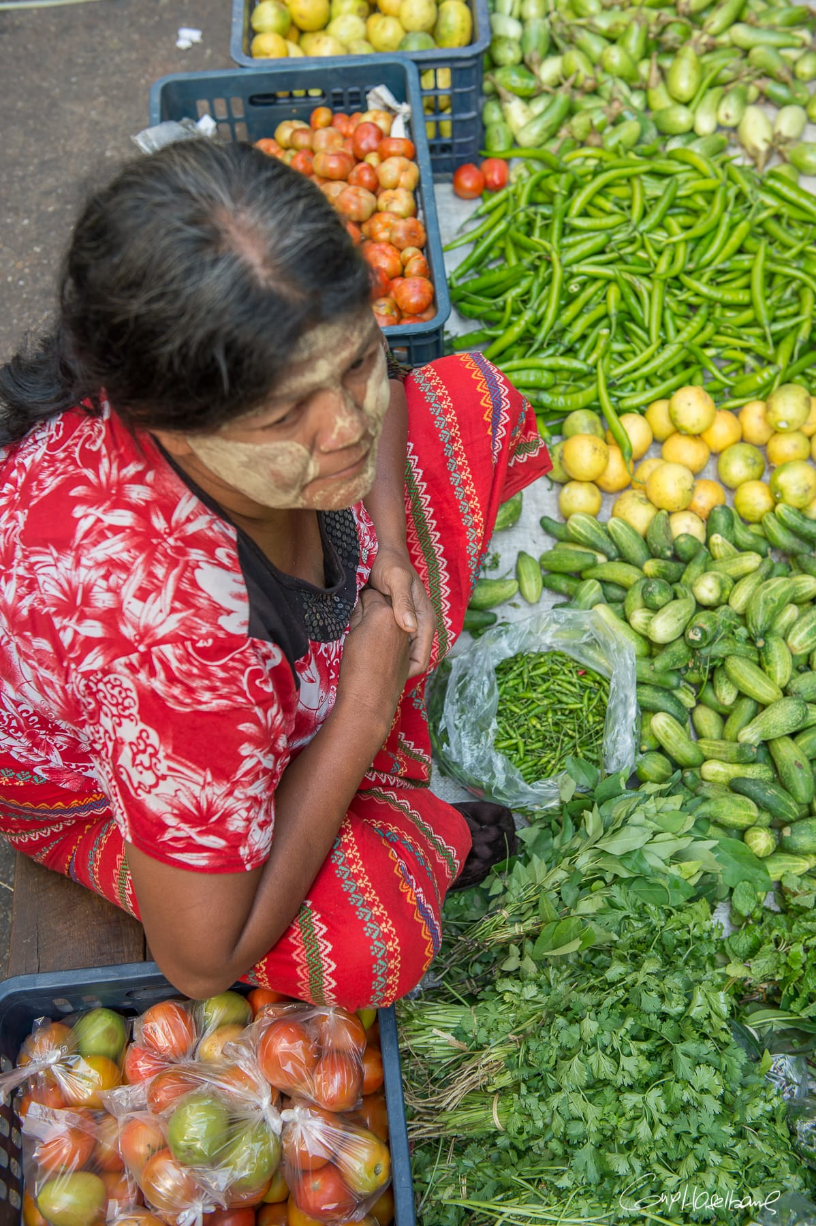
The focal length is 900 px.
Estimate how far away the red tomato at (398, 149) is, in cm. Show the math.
Endpoints: (377, 150), (415, 151)
Actual size ≈ 13.3 cm
Size in the image = √((415 - 377)² + (151 - 150)²) = 38 px
Distance from the camera = focal length × actual size / size in the image = 900 × 13.3 / 38 = 315.0 cm
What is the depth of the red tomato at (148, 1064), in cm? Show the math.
Endpoints: (123, 1065), (167, 1065)
Actual size ≈ 8.5 cm
Size in the image = 167 - 123 = 44 px
Distance from the camera = focal length × actual size / size in the image = 900 × 8.5 / 44 = 173.9 cm
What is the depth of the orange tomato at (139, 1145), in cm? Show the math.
Endpoints: (138, 1118), (138, 1181)
Actual size ≈ 11.4 cm
Size in the image = 1181 - 1118 = 63 px
Distance from the camera = focal length × actual size / size in the image = 900 × 11.4 / 63 = 162.9 cm
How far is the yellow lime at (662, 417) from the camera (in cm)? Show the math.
Endpoints: (654, 400), (665, 440)
Actual size ≈ 14.1 cm
Size in the image = √((665 - 654)² + (440 - 400)²) = 41 px
Distance from the camera = focal length × actual size / size in the image = 900 × 14.1 / 41 = 309.5 cm
